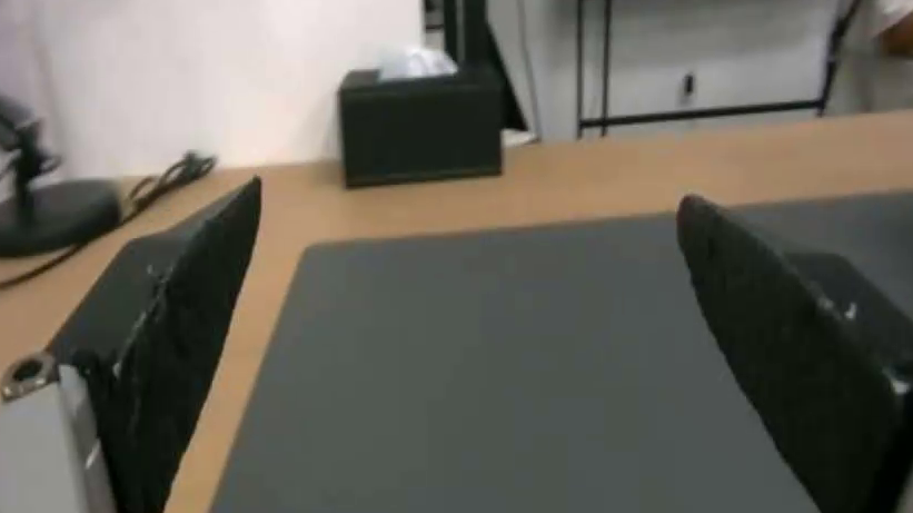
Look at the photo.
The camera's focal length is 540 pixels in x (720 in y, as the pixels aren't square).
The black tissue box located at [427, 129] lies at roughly 67 cm from the camera.
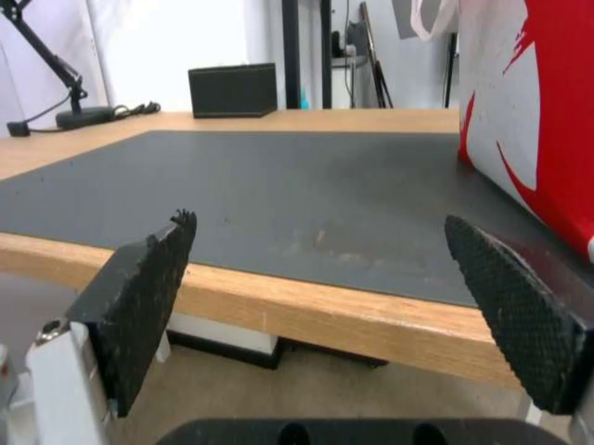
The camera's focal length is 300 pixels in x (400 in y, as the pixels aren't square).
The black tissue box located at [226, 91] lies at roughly 77 cm from the camera.
